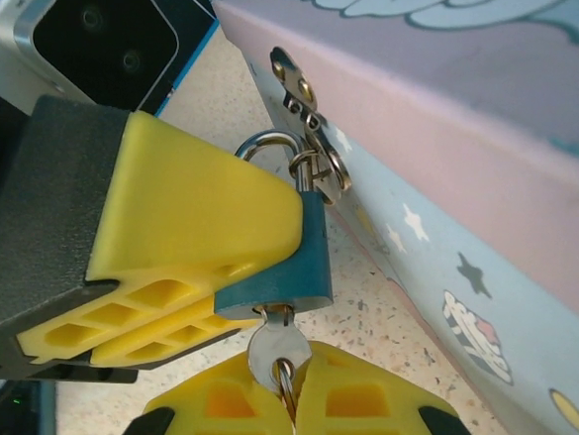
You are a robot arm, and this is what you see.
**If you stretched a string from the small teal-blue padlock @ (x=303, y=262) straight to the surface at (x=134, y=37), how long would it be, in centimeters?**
11 centimeters

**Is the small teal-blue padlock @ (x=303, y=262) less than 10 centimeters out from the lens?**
yep

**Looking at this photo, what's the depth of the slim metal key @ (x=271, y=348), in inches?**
3 inches

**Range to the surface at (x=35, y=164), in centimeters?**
8 centimeters

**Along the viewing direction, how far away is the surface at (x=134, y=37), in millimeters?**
135 millimeters

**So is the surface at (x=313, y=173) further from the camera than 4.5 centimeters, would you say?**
yep

